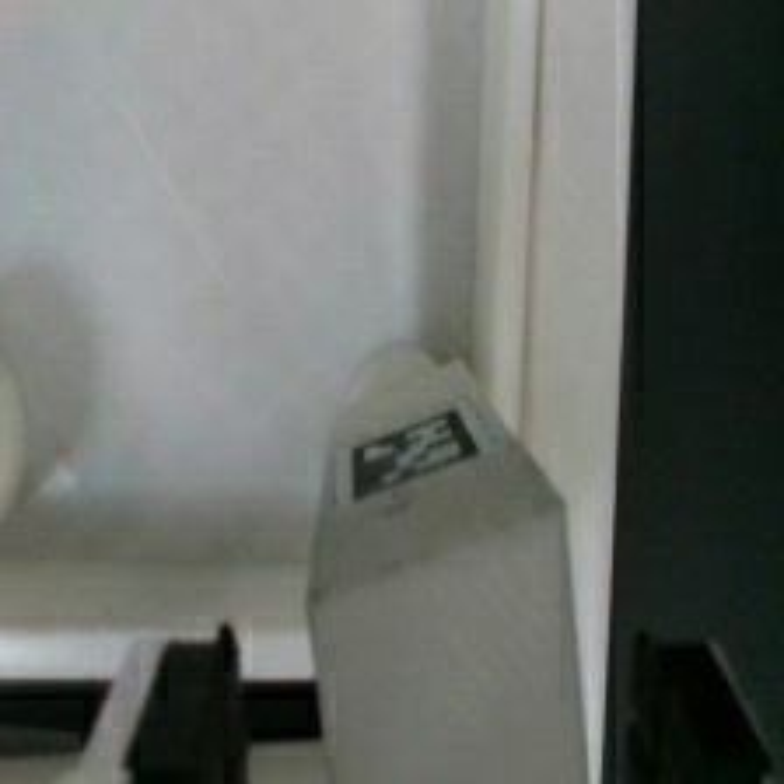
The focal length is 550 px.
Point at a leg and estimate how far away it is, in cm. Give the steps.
Pixel: (449, 582)
Edge pixels: (308, 580), (567, 558)
Apparent size = √((567 - 308)² + (580 - 558)²) = 260 px
Real size ≈ 3.1 cm
Depth = focal length · real size / apparent size = 550 · 3.1 / 260 = 6.6 cm
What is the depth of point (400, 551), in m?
0.067
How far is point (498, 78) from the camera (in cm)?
12.3
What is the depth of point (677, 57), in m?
0.147
